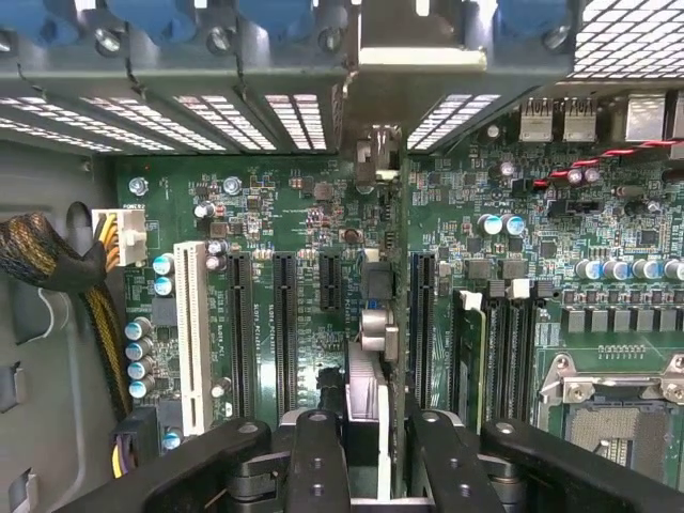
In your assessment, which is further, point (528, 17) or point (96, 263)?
point (96, 263)

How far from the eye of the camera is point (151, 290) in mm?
192

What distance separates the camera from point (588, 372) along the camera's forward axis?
7.74 inches

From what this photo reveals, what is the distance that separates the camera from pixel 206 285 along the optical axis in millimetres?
189

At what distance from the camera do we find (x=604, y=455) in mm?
200

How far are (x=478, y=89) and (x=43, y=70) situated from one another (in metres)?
0.084

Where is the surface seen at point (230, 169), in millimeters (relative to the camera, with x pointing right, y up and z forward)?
(-49, 41, 186)

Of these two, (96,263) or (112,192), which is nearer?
(96,263)

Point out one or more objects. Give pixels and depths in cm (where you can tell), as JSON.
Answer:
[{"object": "gpu", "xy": [369, 426]}, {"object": "motherboard", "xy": [321, 214], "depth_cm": 18.8}]

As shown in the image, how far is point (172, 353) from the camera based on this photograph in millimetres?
195

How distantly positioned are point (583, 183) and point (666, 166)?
40 millimetres

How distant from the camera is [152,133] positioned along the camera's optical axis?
134 mm

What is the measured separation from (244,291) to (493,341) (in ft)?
0.378

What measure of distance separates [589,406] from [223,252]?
184 mm

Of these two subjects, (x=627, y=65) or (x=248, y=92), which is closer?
(x=248, y=92)

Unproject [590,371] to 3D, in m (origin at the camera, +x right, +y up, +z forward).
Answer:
(0.118, -0.052, 0.196)

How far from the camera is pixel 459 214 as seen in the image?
18.8 cm

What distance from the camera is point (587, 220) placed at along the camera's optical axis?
0.618 ft
